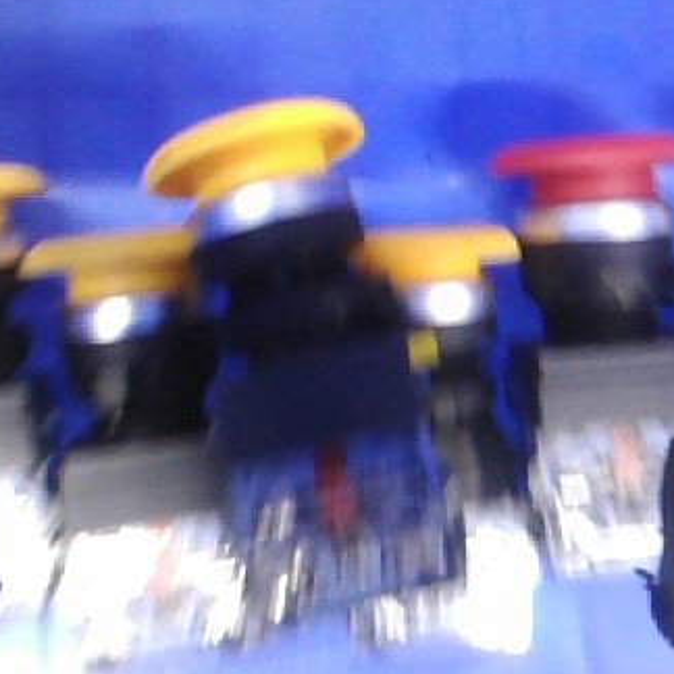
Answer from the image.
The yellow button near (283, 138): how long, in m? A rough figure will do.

around 0.04 meters

